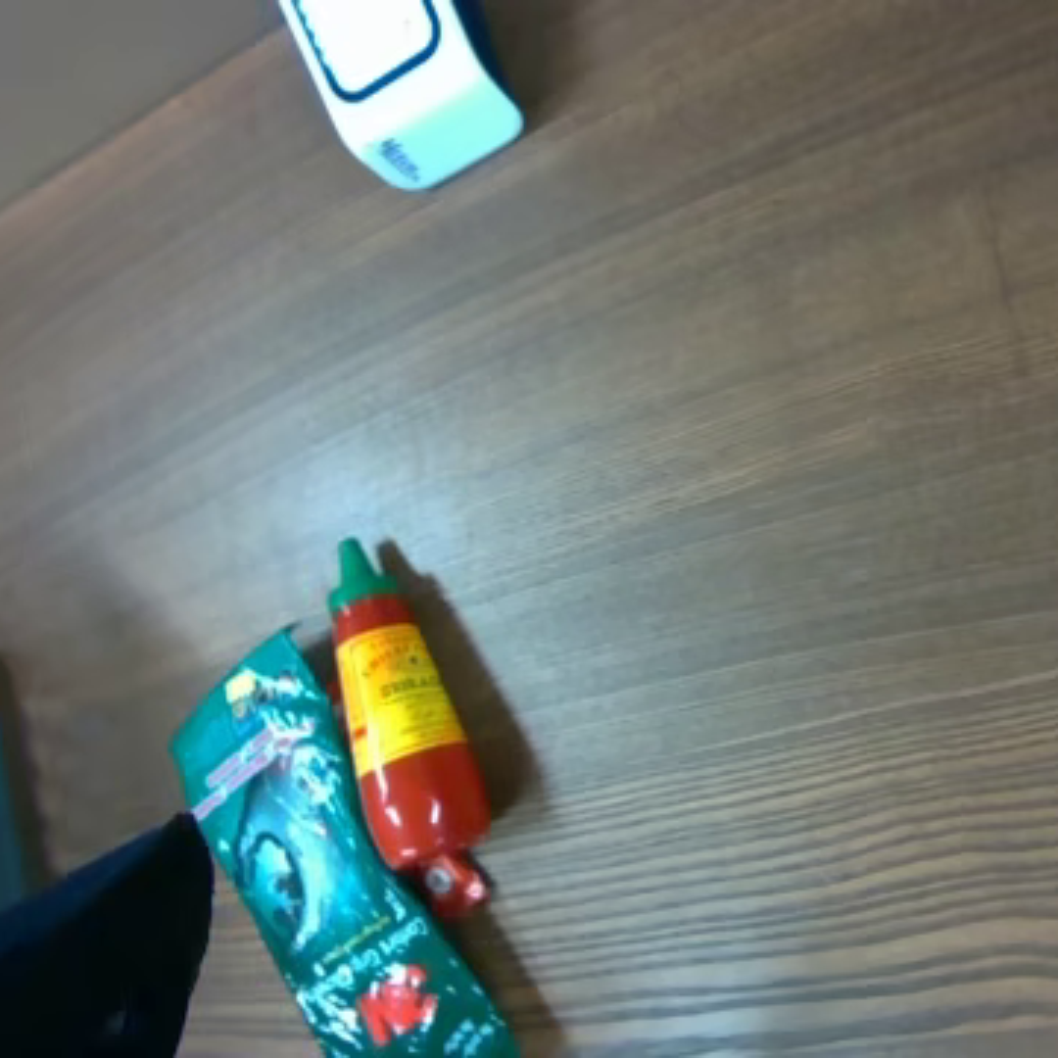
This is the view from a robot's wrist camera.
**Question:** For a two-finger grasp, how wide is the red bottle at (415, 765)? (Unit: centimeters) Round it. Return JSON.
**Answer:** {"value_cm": 6}

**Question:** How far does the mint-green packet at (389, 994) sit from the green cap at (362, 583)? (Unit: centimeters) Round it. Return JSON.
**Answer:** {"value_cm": 23}

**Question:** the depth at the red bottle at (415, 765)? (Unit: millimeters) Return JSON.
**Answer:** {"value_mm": 481}

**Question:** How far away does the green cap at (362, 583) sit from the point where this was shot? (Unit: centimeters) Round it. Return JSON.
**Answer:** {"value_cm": 53}

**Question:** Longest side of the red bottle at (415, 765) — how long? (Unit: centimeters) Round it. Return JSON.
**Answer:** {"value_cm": 21}

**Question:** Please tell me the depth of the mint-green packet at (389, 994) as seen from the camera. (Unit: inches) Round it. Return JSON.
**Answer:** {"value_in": 21}

